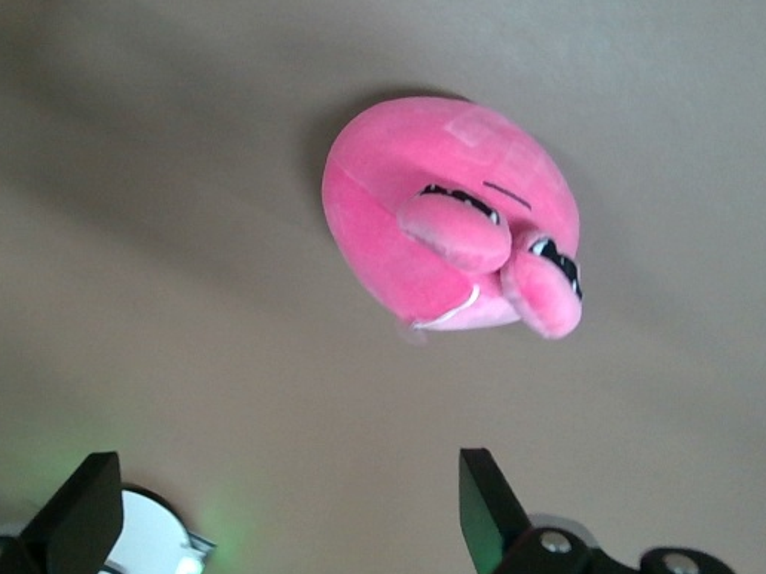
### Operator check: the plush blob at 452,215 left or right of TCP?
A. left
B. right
B

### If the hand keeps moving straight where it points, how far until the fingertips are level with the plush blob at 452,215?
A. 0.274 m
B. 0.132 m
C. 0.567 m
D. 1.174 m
B

